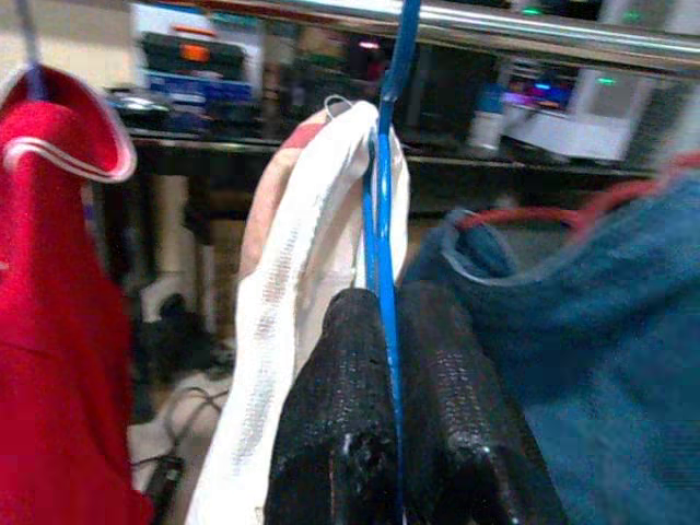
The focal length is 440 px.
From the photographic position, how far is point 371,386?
63 mm

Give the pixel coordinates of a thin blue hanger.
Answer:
(380, 207)

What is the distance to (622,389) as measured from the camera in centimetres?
25.0

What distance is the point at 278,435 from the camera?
6.4 centimetres

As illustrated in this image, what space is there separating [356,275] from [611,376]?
0.192 metres

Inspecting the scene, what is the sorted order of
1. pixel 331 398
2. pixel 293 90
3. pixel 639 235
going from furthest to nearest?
pixel 293 90 → pixel 639 235 → pixel 331 398

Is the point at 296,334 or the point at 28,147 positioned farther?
the point at 28,147

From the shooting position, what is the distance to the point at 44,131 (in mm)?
281

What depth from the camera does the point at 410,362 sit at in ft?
0.236

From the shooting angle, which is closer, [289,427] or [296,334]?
[289,427]

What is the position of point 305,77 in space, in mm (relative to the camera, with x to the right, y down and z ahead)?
(-108, -448, 1069)

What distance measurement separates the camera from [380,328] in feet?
0.253

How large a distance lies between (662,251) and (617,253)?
1.9 centimetres

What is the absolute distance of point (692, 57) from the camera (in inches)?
9.13

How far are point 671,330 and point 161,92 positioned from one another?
1188 millimetres

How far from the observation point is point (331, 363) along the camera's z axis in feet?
0.221

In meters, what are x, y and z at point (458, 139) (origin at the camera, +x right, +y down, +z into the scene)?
(0.252, -0.280, 1.012)
